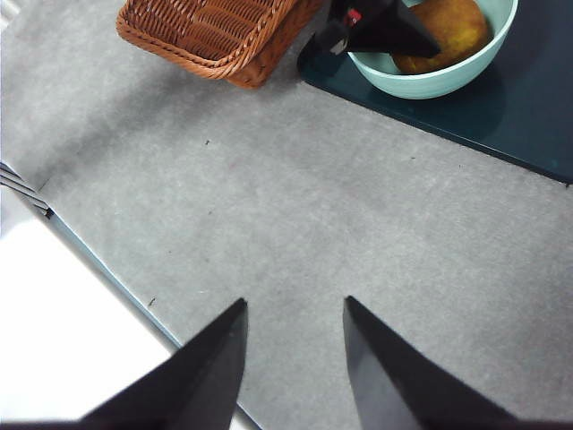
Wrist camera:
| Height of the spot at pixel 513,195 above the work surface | 0.000 meters. |
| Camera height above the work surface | 0.289 meters. |
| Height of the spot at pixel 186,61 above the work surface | 0.063 meters. |
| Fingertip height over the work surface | 0.171 meters. |
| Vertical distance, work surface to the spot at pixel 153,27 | 0.031 meters. |
